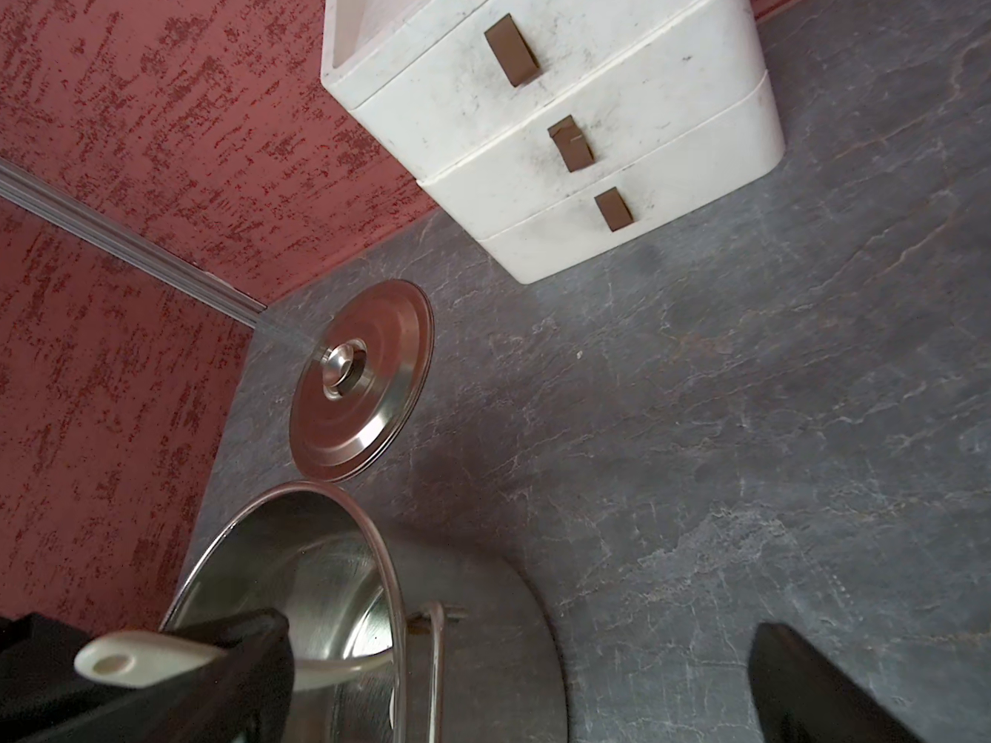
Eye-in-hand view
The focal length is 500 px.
[request] Sideways distance, fingertips to the steel pot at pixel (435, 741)?
Options: 0.032 metres left | 0.032 metres right
[reply] 0.032 metres left
[request] Up or down in the image to point at the steel pot?
Options: down | up
[reply] down
[request] Looking at this photo, what's the depth of the steel pot?
Options: 0.197 metres | 0.278 metres
[reply] 0.197 metres
